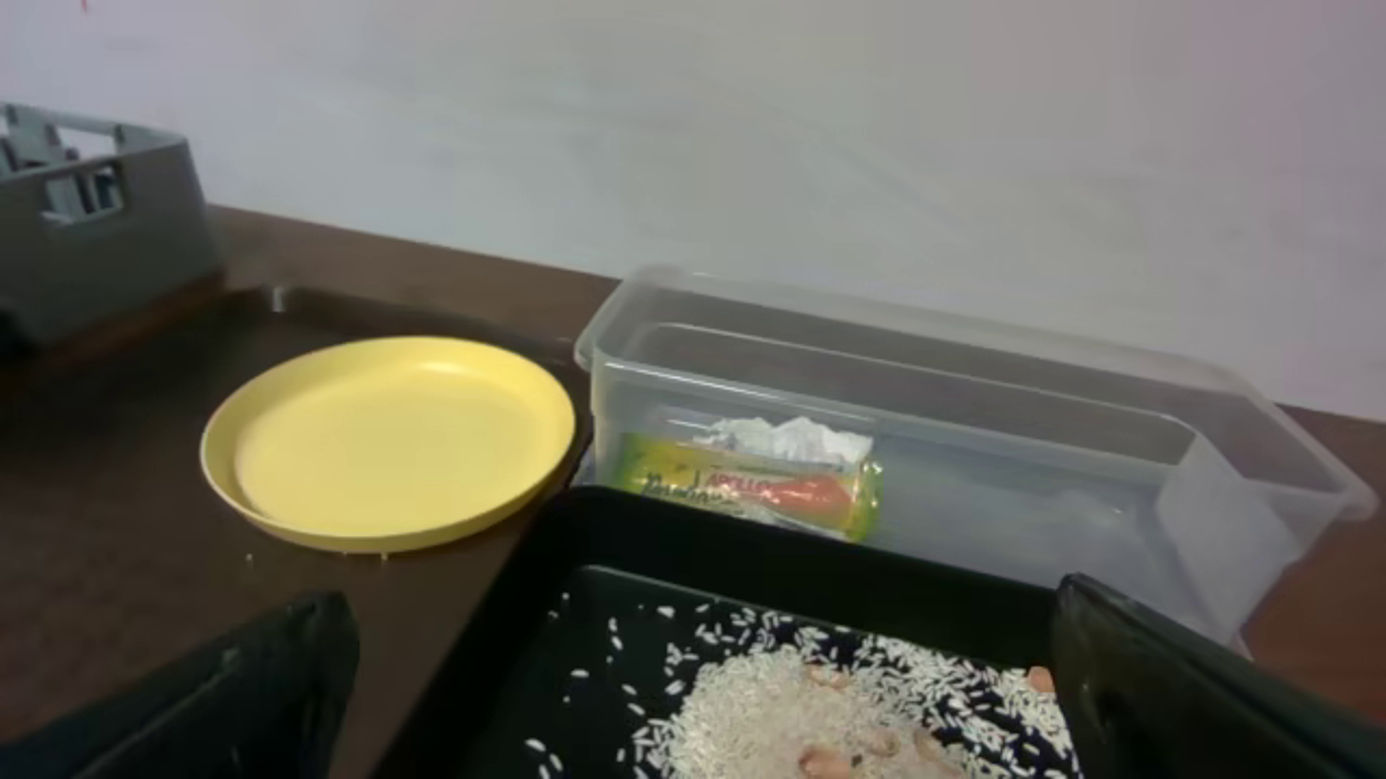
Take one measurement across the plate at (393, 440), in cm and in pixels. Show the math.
True span ≈ 18.1 cm
Opposite edges: (202, 444), (568, 444)
Span in pixels = 568 - 202 = 366 px
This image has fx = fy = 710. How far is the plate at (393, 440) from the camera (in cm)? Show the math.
Distance = focal length × true span / span in pixels = 710 × 18.1 / 366 = 35.1 cm
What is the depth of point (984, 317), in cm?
58.0
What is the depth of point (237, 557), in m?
0.31
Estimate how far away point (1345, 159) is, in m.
0.48
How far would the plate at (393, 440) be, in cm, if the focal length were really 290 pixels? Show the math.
Distance = focal length × true span / span in pixels = 290 × 18.1 / 366 = 14.3 cm
